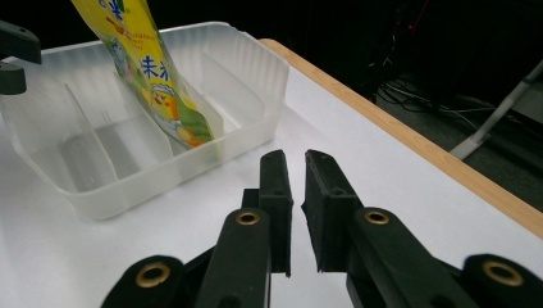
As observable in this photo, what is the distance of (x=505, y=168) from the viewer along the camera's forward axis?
1.40 meters

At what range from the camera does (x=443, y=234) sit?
281 millimetres

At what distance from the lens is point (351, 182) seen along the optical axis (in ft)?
1.03

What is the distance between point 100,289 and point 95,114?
193 mm

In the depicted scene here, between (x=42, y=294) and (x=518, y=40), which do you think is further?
(x=518, y=40)

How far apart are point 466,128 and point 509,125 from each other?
271 mm

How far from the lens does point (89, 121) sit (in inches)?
11.75

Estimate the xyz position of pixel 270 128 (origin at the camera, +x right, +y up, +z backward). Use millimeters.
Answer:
(0, 28, -321)

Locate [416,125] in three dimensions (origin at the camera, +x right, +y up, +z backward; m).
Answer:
(0.832, 0.163, -1.582)

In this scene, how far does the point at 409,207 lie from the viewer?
299 mm

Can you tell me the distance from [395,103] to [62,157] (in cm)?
175.1

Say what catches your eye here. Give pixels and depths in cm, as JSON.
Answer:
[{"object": "pouch", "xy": [154, 77], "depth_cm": 21.8}]

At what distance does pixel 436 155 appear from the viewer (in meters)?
0.39

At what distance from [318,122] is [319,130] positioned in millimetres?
15

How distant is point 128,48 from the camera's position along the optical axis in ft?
0.74

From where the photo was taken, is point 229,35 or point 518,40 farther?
point 518,40

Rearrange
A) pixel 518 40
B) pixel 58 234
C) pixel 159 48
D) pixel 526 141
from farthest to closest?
pixel 526 141 → pixel 518 40 → pixel 58 234 → pixel 159 48

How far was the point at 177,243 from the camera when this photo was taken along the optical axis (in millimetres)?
239
